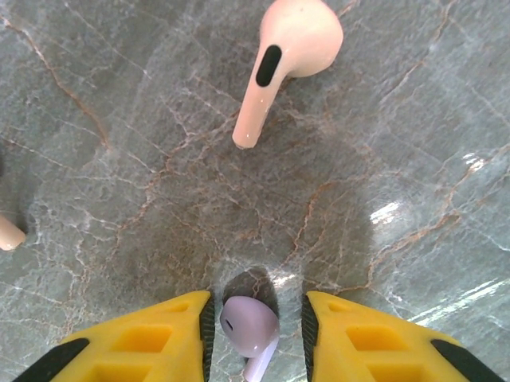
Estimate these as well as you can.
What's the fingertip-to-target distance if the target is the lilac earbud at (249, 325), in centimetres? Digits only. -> 0.9
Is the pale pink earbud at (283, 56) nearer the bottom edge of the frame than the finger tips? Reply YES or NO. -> NO
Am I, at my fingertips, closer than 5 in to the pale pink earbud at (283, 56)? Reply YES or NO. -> YES
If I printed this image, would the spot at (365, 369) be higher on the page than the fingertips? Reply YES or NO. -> NO
